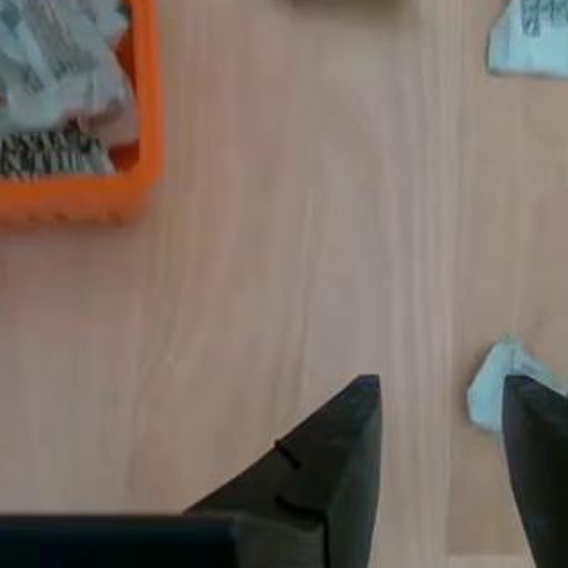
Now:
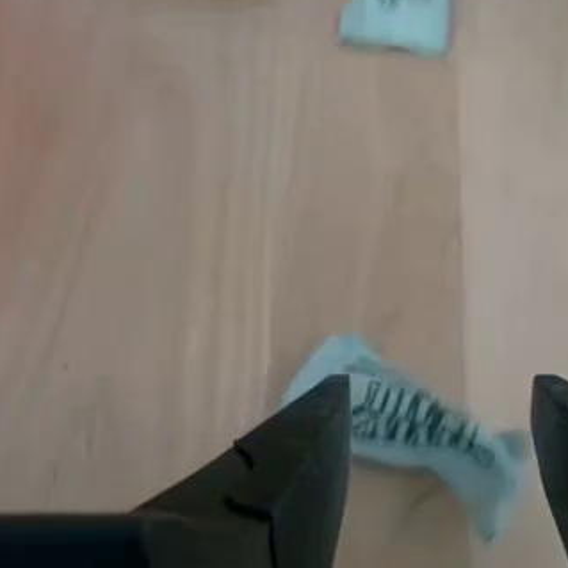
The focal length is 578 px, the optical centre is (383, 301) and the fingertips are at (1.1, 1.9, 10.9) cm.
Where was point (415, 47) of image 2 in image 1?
[553, 72]
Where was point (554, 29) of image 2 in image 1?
out of view
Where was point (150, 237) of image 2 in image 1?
[358, 261]
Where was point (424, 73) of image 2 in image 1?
[560, 95]
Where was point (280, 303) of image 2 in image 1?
[458, 314]
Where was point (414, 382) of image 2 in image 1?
[556, 376]
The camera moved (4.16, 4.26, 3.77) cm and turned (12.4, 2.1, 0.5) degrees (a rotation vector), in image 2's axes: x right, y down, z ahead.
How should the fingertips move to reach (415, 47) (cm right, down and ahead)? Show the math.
Same point in image 1: (553, 72)
Lens distortion: small
With the camera's turn undone = (553, 72) rotated by (-12.4, -2.1, -0.5) degrees = (520, 207)
Shift in y = 207 - 47 = 160 px
Pixels from centre = 207 - 301 = -94 px
Depth = (focal length * move down - pixels from centre * move ahead) / shift = (578 * 4.26 - (-94) * 3.77) / 160 = (2462.28 - (-354.38)) / 160 = 2816.66 / 160 = 17.6 cm
Right of the camera = (x - centre x) * depth / focal length = (415 - 383) * 17.6 / 578 = 1.0 cm
Down from the camera = (y - centre y) * depth / focal length = (47 - 301) * 17.6 / 578 = -7.7 cm
Offset = (right, down, depth) - fingertips = (1.0, -7.7, 17.6) - (1.1, 1.9, 10.9) = (-0.1, -9.6, 6.7) cm
If I closed now, would that point be between the fingertips? no
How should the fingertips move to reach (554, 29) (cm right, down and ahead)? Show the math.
Same point in image 1: out of view, so can't triangulate
Depth by eye ≈ 19.8 cm
Right of the camera = (x - centre x) * depth / focal length = (554 - 383) * 19.8 / 578 = 5.9 cm
Down from the camera = (y - centre y) * depth / focal length = (29 - 301) * 19.8 / 578 = -9.3 cm
Offset = (right, down, depth) - fingertips = (5.9, -9.3, 19.8) - (1.1, 1.9, 10.9) = (4.8, -11.2, 8.9) cm
If I closed now, would that point be between the fingertips? no
